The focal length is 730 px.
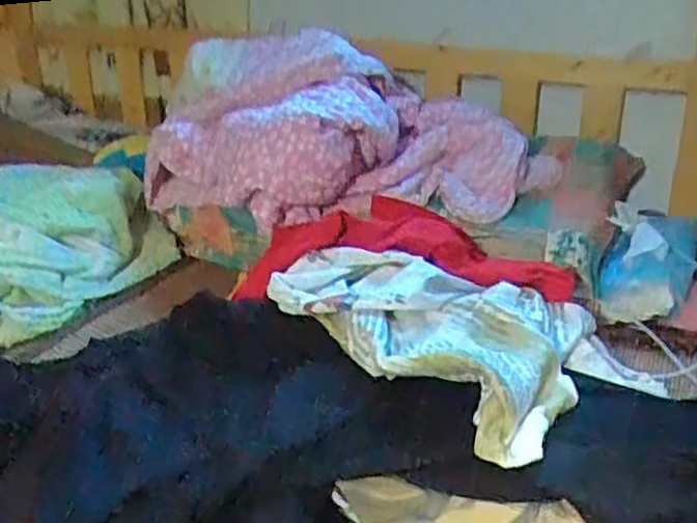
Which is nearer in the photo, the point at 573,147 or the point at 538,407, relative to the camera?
the point at 538,407

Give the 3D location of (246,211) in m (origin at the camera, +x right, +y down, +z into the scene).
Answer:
(-0.131, -0.064, 0.941)

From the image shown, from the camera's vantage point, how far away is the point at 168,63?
1.35 m

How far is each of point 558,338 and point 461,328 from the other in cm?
8.8

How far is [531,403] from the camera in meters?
0.52

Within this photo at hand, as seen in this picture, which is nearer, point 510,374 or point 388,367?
point 510,374

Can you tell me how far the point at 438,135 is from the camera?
3.333 ft

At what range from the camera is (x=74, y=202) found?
0.97 m

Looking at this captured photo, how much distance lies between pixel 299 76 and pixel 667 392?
61.9 centimetres

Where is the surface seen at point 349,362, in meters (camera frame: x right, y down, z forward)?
(0.000, 0.090, 0.651)

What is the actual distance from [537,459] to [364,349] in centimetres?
19.2

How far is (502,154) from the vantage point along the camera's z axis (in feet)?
3.05

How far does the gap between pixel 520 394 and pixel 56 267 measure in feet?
2.02

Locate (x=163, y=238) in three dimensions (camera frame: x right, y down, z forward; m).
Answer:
(-0.264, -0.033, 1.046)

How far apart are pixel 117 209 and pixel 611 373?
0.67 meters

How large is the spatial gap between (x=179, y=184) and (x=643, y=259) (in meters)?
0.61

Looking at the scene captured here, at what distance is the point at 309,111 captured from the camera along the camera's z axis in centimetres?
90.9

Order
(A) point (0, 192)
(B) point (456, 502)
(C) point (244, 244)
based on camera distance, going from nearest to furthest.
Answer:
(B) point (456, 502) → (A) point (0, 192) → (C) point (244, 244)

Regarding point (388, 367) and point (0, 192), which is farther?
point (0, 192)

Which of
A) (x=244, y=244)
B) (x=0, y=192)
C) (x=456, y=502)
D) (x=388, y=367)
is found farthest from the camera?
(x=244, y=244)

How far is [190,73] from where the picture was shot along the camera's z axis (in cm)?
107.9

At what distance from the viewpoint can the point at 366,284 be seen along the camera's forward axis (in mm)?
695

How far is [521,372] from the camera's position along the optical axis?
544 mm
